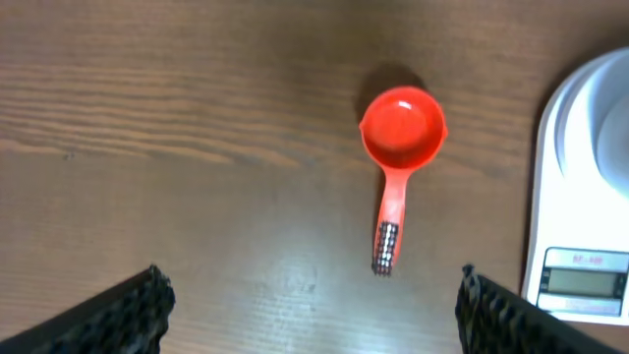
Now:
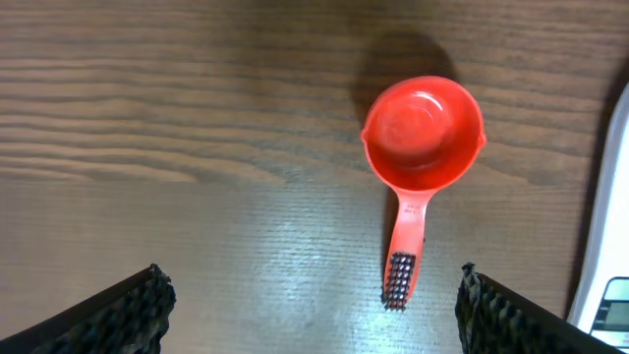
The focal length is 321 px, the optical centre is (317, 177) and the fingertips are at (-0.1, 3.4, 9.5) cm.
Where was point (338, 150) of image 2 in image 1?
[342, 144]
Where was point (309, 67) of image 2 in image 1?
[324, 84]
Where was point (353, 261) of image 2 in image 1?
[349, 231]
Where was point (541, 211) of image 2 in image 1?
[495, 199]
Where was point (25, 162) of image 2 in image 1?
[101, 142]
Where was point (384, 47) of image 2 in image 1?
[378, 74]
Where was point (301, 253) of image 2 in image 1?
[309, 223]
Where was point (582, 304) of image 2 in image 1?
[530, 272]
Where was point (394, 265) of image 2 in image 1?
[382, 233]
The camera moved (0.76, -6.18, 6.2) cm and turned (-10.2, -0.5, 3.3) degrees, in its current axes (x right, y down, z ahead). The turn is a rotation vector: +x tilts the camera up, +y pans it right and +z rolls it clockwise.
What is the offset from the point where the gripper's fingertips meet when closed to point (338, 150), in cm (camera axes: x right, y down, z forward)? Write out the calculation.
Match in image 1: (342, 144)
Lens distortion: small
With the camera's turn undone = (342, 144) rotated by (10.2, 0.5, -3.3) degrees = (342, 83)
Disparity in y = 83 - 150 = -67 px
Pixels from centre = 83 - 177 = -94 px
Depth = (focal length * move down - pixels from centre * move ahead) / disparity = (321 * (-6.18) - (-94) * 6.2) / (-67) = (-1983.78 - (-582.8)) / (-67) = -1400.98 / (-67) = 20.9 cm
Right of the camera = (x - centre x) * depth / focal length = (338 - 317) * 20.9 / 321 = 1.4 cm
Down from the camera = (y - centre y) * depth / focal length = (150 - 177) * 20.9 / 321 = -1.8 cm
From the fingertips = (right, down, depth) - fingertips = (1.4, -1.8, 20.9) - (-0.1, 3.4, 9.5) = (1.5, -5.2, 11.4) cm
Between the fingers? no
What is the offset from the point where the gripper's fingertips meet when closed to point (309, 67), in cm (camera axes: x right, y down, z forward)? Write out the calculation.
Match in image 1: (324, 84)
Lens distortion: small
With the camera's turn undone = (324, 84) rotated by (10.2, 0.5, -3.3) degrees = (320, 18)
Disparity in y = 18 - 67 = -49 px
Pixels from centre = 18 - 177 = -159 px
Depth = (focal length * move down - pixels from centre * move ahead) / disparity = (321 * (-6.18) - (-159) * 6.2) / (-49) = (-1983.78 - (-985.8)) / (-49) = -997.98 / (-49) = 20.4 cm
Right of the camera = (x - centre x) * depth / focal length = (309 - 317) * 20.4 / 321 = -0.5 cm
Down from the camera = (y - centre y) * depth / focal length = (67 - 177) * 20.4 / 321 = -7.0 cm
From the fingertips = (right, down, depth) - fingertips = (-0.5, -7.0, 20.4) - (-0.1, 3.4, 9.5) = (-0.4, -10.4, 10.9) cm
Between the fingers? no
